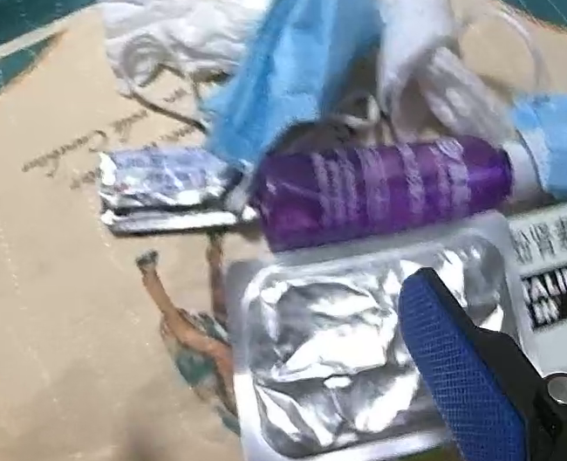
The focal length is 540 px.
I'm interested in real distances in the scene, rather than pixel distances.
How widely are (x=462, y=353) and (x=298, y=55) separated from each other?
120mm

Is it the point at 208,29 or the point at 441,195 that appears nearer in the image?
the point at 441,195

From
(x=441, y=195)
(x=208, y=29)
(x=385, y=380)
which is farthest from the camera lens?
(x=208, y=29)

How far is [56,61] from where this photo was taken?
8.42 inches

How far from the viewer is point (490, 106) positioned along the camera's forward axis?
0.631 feet

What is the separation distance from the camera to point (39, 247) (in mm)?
187

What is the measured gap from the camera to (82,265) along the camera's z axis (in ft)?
0.613

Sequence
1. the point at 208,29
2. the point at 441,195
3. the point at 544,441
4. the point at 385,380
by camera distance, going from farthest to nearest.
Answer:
the point at 208,29, the point at 441,195, the point at 385,380, the point at 544,441

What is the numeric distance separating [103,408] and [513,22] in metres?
0.246

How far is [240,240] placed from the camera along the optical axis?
0.641 ft

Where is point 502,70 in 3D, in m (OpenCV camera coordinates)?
(0.102, -0.068, 0.224)

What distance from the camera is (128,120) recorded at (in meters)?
0.207

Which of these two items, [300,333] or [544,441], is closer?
[544,441]

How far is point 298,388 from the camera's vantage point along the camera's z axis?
15.2cm

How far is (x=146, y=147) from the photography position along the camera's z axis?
0.199 m

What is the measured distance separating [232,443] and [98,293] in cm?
7.1

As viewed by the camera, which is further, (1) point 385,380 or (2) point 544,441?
(1) point 385,380

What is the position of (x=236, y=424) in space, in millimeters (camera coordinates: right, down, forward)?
(-14, 66, 173)

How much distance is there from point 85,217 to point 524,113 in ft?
0.567

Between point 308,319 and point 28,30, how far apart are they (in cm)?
18.1

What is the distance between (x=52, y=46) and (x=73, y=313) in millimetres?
122

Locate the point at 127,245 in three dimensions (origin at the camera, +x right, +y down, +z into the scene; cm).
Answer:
(-5.6, 0.6, 19.1)

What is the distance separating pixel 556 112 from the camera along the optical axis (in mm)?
188
